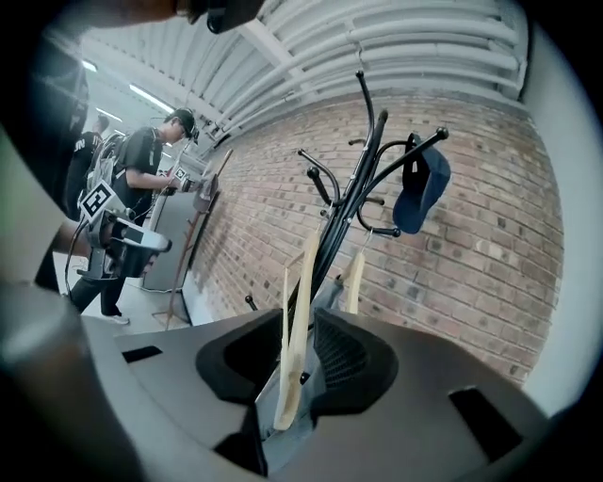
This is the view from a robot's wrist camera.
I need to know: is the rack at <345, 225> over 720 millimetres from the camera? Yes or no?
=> no
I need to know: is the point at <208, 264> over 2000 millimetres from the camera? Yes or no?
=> no
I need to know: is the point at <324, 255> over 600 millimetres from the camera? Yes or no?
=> no
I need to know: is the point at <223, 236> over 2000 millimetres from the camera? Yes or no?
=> no
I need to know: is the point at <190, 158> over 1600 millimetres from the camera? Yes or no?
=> yes
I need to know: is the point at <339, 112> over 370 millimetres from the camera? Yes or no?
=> yes
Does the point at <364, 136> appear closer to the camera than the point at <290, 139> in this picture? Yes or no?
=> yes
